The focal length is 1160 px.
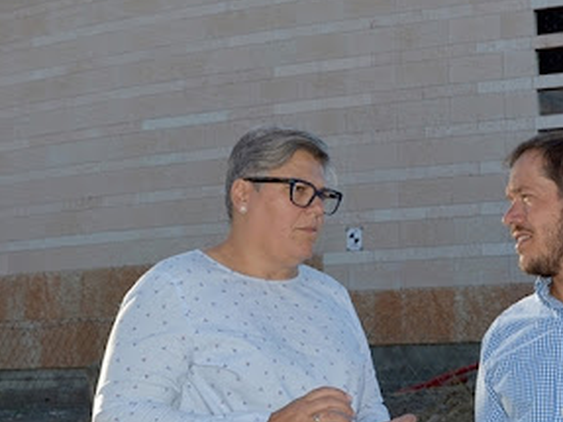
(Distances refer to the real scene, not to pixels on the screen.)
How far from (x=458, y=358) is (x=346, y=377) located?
16087 mm

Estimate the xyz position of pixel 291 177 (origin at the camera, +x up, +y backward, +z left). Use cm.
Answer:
(8, -274, -2)

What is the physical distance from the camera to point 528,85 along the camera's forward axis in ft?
61.1

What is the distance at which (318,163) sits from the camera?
2.79 metres

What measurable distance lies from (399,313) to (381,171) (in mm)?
2379

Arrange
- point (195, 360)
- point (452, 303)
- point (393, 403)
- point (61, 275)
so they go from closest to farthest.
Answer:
point (195, 360) < point (393, 403) < point (452, 303) < point (61, 275)

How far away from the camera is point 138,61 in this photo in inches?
869

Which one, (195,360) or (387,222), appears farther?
(387,222)

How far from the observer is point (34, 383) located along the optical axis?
21.5 metres

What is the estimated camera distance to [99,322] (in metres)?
20.8

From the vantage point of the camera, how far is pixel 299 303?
108 inches

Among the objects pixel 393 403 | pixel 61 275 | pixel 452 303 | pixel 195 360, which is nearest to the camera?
pixel 195 360

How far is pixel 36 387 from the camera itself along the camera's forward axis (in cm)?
2140

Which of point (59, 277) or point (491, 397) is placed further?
point (59, 277)

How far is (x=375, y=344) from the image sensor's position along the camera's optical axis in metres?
18.9

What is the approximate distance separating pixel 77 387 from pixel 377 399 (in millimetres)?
18468

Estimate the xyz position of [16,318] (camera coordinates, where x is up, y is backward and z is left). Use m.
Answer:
(-2.06, -22.26, 5.02)

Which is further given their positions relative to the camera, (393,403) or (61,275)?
(61,275)

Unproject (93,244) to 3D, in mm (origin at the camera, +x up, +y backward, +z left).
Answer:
(-626, -21773, 3494)

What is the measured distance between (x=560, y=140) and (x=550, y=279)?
13.2 inches

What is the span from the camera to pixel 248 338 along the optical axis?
8.44 feet

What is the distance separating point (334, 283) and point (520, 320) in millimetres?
494

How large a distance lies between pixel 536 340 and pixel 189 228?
60.1 feet
